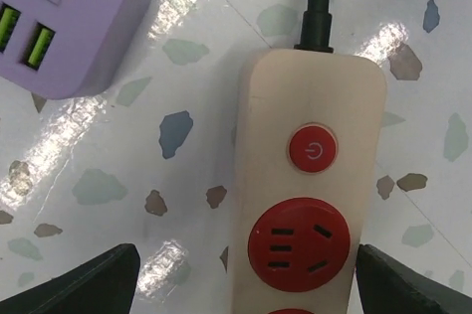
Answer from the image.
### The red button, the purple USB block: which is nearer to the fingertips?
red button

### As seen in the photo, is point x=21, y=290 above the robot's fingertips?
no

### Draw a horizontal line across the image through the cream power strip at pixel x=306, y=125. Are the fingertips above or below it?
below

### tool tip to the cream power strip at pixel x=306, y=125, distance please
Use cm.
5.5

